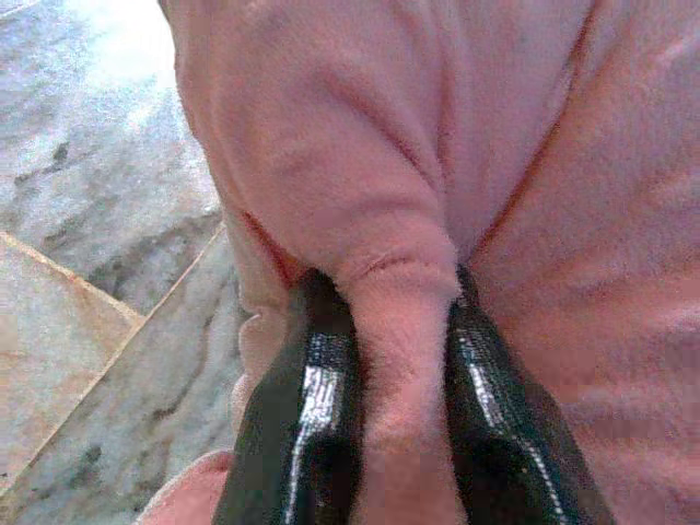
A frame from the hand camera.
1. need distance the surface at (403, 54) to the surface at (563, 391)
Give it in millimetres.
67
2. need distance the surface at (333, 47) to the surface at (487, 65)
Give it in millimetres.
32
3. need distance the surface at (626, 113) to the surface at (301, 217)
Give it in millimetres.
66
